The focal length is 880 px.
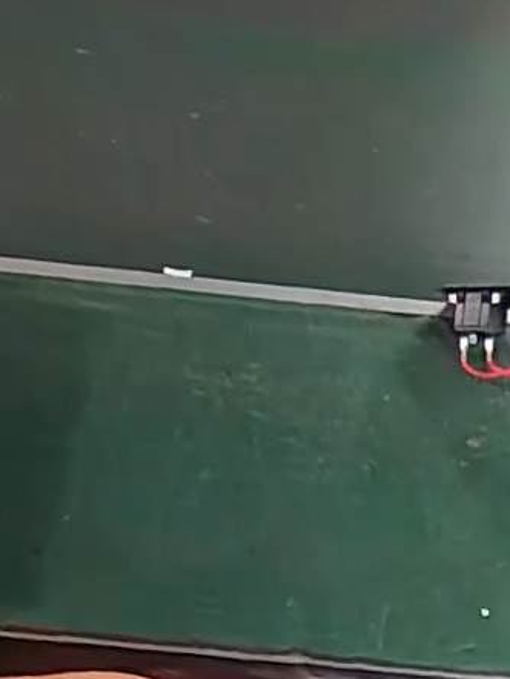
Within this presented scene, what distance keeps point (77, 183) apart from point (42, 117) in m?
0.087

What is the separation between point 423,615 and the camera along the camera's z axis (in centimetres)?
48.7

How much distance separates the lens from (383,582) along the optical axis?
499mm

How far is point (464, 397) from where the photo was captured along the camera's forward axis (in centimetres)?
59.4

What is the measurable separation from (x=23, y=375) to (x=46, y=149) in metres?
0.545

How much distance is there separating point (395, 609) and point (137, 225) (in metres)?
0.687

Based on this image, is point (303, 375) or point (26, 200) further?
point (26, 200)

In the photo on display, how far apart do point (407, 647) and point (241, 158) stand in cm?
53.0

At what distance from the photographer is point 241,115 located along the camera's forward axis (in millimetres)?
833

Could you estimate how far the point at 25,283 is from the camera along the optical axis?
66.0 centimetres

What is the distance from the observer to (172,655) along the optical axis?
0.468 meters

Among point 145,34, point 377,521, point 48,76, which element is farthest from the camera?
point 48,76

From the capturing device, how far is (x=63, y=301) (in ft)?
2.103

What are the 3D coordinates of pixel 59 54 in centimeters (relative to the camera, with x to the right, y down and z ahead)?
(-20.9, -30.6, 96.7)

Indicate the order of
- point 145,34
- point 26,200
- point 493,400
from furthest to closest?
point 26,200 → point 145,34 → point 493,400

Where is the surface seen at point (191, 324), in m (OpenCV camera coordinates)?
(-0.044, -0.010, 0.629)

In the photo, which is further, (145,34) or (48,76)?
(48,76)

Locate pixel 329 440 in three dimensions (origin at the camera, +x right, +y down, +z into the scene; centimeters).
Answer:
(4.9, 6.6, 57.2)

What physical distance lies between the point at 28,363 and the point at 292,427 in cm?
18.4

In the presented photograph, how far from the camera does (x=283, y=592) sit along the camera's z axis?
0.492 meters

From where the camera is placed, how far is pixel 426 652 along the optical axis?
46.9 cm

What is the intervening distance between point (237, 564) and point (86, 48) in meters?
0.634

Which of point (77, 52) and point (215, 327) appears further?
point (77, 52)
